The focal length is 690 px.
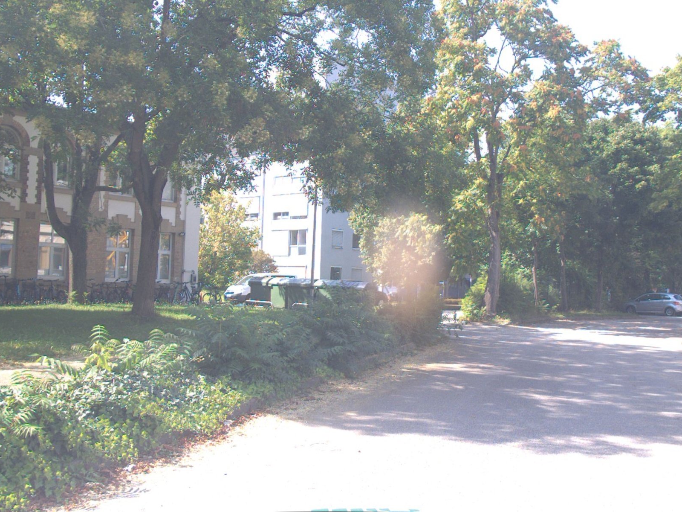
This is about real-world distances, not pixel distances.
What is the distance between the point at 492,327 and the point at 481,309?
2144 mm

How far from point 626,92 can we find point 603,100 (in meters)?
3.49

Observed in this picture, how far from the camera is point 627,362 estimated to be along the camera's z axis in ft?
51.4

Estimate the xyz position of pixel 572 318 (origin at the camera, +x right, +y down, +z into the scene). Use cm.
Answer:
(1122, 292, 3365)

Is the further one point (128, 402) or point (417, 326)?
point (417, 326)

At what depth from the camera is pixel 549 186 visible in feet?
104

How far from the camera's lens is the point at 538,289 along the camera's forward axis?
110 feet

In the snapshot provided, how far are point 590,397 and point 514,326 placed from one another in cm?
1712

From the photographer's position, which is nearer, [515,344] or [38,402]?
[38,402]

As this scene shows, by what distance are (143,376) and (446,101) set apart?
2183 cm

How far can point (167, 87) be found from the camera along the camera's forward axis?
9295 millimetres

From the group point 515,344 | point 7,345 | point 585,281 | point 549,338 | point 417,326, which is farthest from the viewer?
point 585,281

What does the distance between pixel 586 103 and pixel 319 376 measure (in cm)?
2265

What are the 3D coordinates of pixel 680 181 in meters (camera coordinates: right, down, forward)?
(12.93, -2.69, 26.43)

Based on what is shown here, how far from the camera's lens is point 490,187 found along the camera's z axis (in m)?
28.1

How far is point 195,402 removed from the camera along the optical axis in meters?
6.51

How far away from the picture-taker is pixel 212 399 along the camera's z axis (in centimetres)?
669

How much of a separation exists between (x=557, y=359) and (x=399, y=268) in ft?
95.0

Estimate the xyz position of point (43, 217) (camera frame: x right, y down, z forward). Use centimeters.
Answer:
(-1206, -147, 2770)

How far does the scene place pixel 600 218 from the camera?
36.0 metres

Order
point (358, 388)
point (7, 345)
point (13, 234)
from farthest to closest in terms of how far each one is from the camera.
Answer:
point (13, 234), point (7, 345), point (358, 388)

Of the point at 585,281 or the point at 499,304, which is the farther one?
the point at 585,281

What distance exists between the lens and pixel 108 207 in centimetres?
2975
